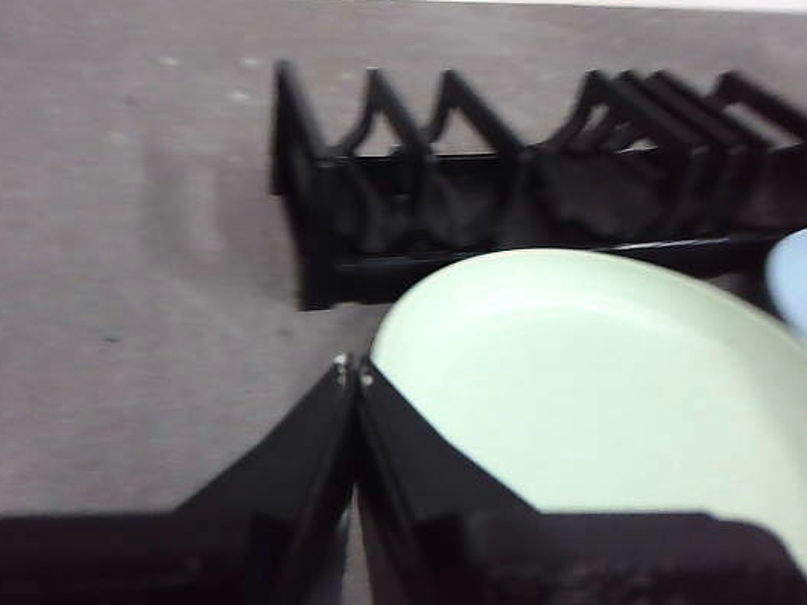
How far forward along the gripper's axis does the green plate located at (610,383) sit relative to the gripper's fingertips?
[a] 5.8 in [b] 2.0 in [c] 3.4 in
[a]
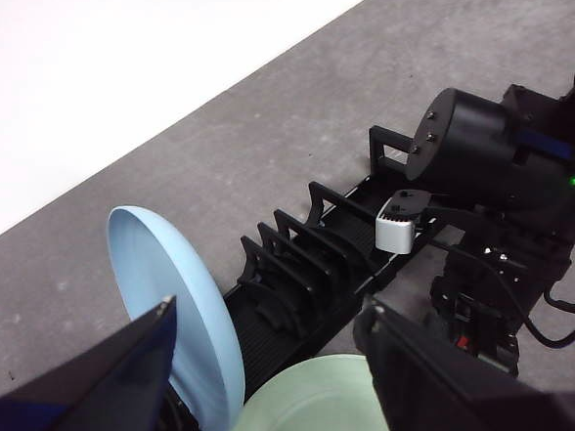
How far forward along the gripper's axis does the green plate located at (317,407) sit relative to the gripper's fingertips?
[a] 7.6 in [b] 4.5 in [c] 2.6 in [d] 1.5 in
[a]
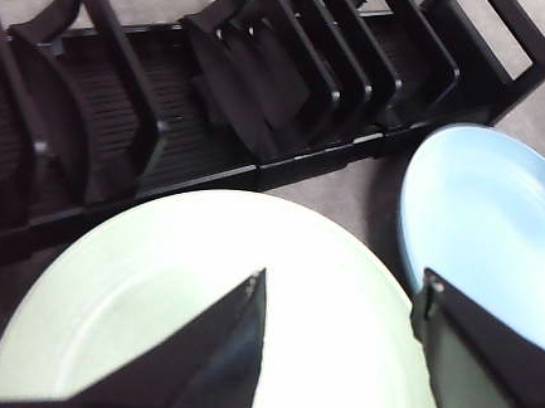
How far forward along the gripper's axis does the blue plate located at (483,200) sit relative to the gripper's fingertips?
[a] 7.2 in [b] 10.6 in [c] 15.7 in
[b]
